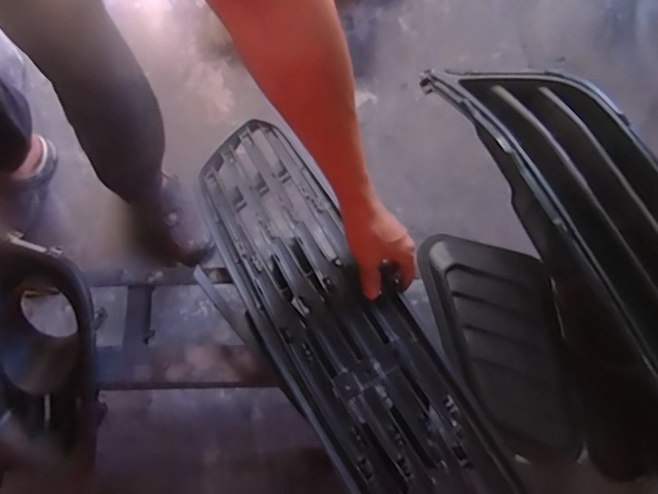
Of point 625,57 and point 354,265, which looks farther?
point 625,57

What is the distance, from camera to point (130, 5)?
3.959 feet

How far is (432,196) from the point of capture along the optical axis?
1.079m

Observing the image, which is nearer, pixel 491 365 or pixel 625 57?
pixel 491 365

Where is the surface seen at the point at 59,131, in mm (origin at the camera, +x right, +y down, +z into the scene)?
(-645, -275, 1141)

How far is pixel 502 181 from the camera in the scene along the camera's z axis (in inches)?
40.90

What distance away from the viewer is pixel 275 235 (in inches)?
24.40

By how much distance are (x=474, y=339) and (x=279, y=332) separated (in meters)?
0.257

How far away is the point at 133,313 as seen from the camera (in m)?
0.665

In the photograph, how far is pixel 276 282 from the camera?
1.944 feet

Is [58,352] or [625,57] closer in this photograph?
[58,352]

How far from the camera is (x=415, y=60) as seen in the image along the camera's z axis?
1151 millimetres

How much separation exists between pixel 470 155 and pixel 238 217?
2.129 ft

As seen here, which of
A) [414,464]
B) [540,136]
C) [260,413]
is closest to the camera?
[414,464]

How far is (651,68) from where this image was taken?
1.073 meters

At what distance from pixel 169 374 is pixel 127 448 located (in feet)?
1.174

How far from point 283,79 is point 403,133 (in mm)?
791

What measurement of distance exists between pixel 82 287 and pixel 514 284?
0.569 metres

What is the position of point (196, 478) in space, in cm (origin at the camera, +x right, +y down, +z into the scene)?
(-25.3, 44.1, 90.8)

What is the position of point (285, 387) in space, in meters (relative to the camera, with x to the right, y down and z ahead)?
(-0.049, 0.158, 0.536)

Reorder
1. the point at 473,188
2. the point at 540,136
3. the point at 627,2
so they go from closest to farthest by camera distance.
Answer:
1. the point at 540,136
2. the point at 473,188
3. the point at 627,2

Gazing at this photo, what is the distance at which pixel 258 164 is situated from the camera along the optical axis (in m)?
0.684

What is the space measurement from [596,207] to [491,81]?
0.742 ft
